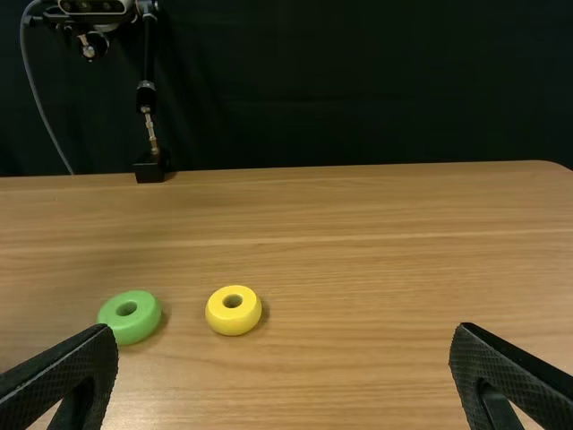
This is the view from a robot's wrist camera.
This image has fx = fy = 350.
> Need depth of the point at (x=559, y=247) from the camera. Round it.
39 cm
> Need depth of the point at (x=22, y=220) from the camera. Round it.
49 cm
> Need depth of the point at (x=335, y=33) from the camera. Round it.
62 cm
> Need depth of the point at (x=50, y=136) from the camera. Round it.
71 cm
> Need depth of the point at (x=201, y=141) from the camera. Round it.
73 cm
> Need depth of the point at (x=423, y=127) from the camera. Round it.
70 cm
